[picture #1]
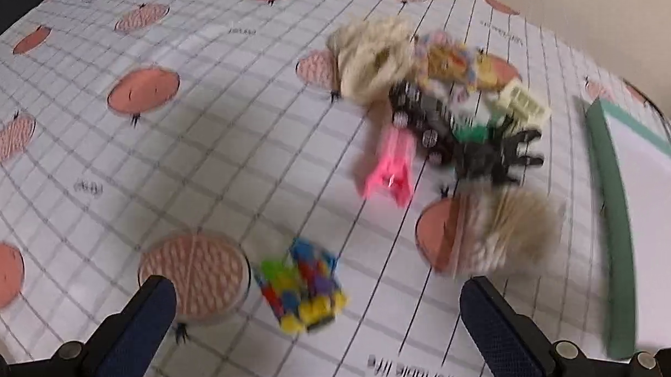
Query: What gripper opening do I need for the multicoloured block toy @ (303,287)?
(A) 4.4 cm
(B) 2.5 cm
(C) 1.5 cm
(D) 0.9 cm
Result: (A)
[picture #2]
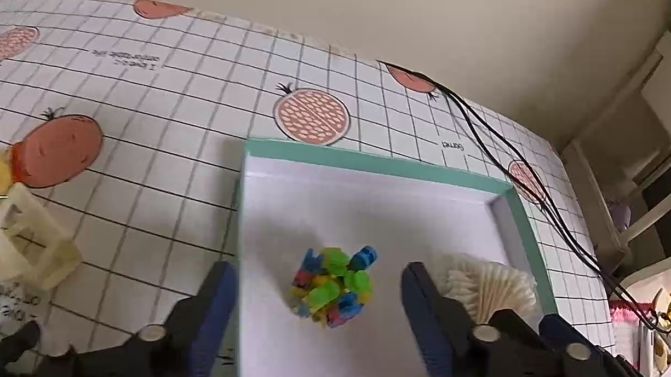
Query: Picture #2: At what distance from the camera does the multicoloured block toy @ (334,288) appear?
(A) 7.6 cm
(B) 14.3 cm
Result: (B)
